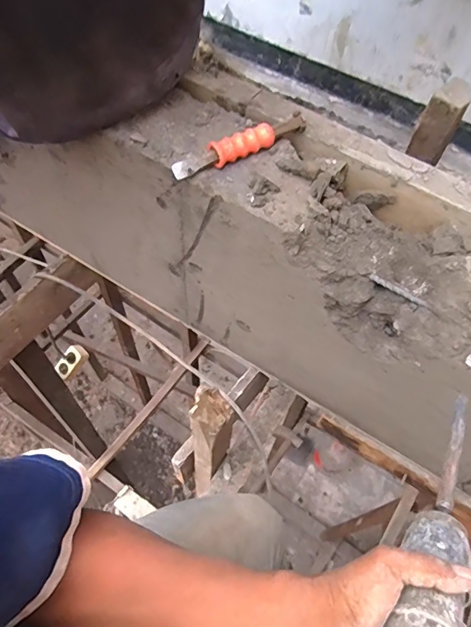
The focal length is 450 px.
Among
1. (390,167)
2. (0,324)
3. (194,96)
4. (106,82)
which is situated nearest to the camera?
(106,82)

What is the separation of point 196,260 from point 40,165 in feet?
1.14

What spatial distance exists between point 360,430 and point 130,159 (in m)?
0.62

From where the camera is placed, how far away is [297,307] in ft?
2.20

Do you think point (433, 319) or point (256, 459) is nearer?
point (433, 319)

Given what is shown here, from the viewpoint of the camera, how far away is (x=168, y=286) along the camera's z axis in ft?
2.86

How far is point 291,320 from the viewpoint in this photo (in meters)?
0.71

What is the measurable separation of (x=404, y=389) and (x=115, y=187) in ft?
1.95

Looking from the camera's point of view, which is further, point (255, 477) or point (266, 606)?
point (255, 477)

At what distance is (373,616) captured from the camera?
304mm

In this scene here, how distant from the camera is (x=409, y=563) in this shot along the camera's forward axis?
0.32 metres

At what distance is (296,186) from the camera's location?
609 mm

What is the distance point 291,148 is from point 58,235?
0.59 metres

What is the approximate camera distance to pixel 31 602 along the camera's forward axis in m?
0.30

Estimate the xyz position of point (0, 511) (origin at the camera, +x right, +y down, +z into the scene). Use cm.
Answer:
(-13.3, 11.2, 25.6)

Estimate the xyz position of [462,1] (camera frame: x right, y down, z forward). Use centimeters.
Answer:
(55.2, -75.9, 109.7)

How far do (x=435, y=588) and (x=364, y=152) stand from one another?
1.722ft

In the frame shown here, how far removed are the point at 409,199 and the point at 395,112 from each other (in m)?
0.98

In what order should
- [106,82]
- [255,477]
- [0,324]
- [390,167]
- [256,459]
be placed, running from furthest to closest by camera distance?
[255,477] > [0,324] > [256,459] > [390,167] > [106,82]

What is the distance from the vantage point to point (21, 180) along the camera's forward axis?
88.6 centimetres

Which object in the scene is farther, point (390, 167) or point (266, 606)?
point (390, 167)

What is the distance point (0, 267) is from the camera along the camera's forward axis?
232.5cm

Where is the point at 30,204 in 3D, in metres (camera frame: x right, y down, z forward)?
(-0.430, -0.230, 0.947)
